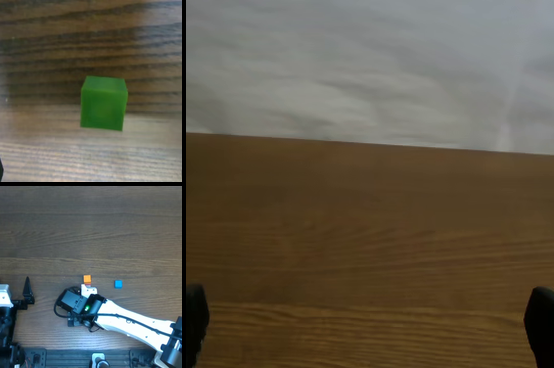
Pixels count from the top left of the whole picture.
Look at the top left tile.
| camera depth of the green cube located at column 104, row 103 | 10.4cm |
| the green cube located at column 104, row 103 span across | 2.5cm |
